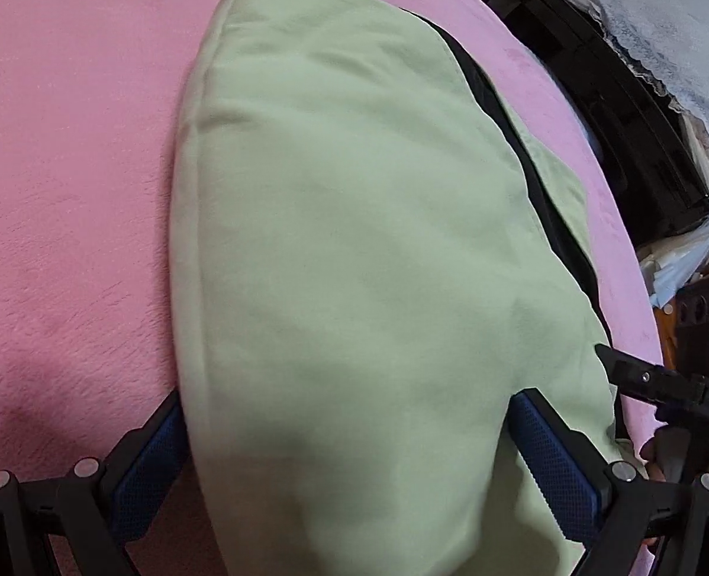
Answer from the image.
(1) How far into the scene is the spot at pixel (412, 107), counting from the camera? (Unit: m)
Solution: 0.120
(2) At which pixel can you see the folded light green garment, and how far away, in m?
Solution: (354, 212), 0.090 metres
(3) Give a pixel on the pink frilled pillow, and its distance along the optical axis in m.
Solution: pink frilled pillow not found
